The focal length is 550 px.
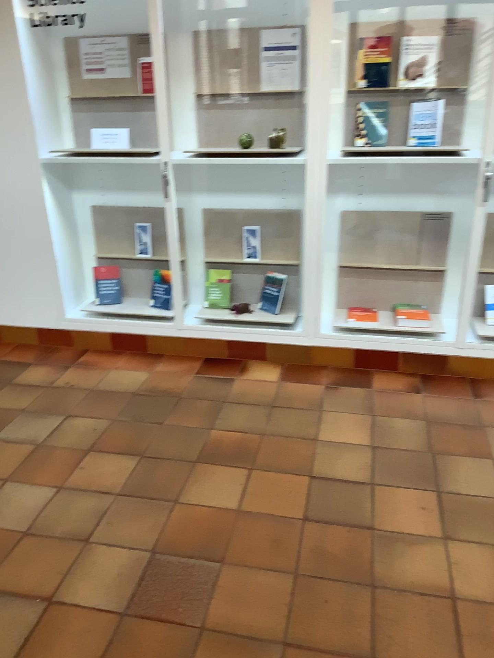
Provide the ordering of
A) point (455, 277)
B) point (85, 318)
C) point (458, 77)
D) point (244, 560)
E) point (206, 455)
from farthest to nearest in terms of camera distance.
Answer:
point (85, 318), point (455, 277), point (458, 77), point (206, 455), point (244, 560)

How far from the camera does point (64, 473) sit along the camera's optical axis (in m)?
2.31

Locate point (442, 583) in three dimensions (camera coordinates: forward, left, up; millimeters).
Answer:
(1749, -628, -837)

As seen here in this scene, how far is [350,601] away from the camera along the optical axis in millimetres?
1696

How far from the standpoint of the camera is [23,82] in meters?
3.06

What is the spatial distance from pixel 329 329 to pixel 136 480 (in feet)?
4.97

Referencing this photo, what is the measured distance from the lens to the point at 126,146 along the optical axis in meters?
3.18

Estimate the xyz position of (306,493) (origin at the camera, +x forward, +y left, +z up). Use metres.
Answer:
(2.15, -0.24, -0.68)

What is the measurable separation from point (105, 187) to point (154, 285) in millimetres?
718

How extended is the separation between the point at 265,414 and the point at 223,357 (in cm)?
65

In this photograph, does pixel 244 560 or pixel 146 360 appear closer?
pixel 244 560

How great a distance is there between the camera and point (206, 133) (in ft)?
10.2

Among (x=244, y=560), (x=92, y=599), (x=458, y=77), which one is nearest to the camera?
(x=92, y=599)

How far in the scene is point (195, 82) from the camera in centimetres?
304

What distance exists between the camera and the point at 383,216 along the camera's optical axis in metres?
3.16

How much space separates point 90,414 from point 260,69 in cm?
203

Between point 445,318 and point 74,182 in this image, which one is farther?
point 74,182

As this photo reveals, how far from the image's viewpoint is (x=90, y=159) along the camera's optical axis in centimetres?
323

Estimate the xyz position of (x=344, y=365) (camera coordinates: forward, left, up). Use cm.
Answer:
(312, -56, -25)

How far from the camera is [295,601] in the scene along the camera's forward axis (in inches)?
67.0

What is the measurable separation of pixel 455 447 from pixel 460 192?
1.43 metres

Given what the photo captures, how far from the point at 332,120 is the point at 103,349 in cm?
189
